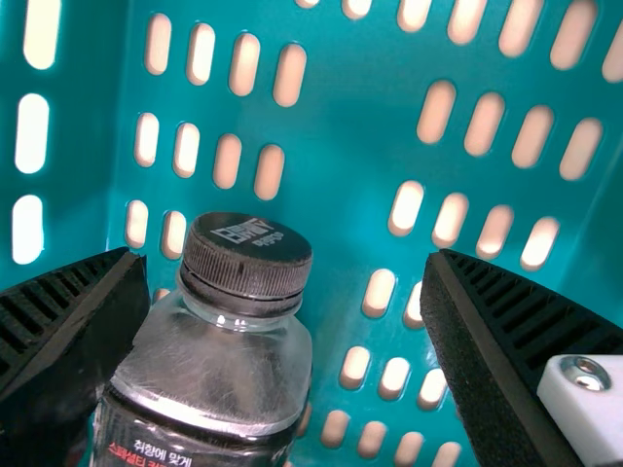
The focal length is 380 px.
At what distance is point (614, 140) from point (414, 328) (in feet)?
0.33

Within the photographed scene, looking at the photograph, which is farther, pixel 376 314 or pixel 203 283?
pixel 376 314

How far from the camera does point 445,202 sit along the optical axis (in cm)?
14.6

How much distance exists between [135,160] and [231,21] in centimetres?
6.7

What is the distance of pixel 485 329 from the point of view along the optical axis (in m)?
0.08

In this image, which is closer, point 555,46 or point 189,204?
point 555,46

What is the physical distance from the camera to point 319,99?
0.14 meters

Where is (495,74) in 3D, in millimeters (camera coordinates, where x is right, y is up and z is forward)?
(65, 54, 133)

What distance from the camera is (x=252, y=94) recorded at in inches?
5.67

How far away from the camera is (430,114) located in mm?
139

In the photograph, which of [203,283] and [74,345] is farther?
[203,283]

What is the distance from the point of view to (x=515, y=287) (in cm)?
9.2

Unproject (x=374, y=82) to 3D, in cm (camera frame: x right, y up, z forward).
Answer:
(2.3, 5.3, 13.8)

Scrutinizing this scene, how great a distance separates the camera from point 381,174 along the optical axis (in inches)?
5.75

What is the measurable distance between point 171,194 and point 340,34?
0.09 m

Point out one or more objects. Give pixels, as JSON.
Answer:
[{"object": "coffee bottle", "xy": [209, 365]}]

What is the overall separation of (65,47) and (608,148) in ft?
0.62

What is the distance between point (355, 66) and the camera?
0.14 m
